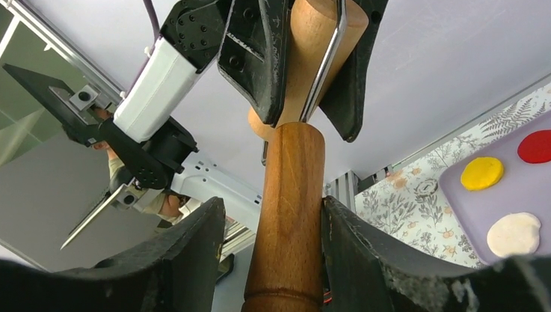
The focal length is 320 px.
[request] How far off is pixel x=26, y=4 from whoever took this picture in inches?
[reply] 27.5
[request] Along the viewing direction, how far away is pixel x=114, y=25 in inches?
[reply] 27.5
[request] Which would the camera see as farther away: pixel x=418, y=120 or pixel x=191, y=27?
[reply] pixel x=418, y=120
[request] Need depth of pixel x=54, y=11 from the camera. Give it in inches.
[reply] 27.6
[request] Find the depth of pixel x=512, y=44. Give it in inches.
[reply] 24.5
[request] Between pixel x=442, y=188 and pixel x=512, y=44, how far is it in inches?
[reply] 13.2
[request] Range to pixel x=442, y=188 in inches?
[reply] 21.1
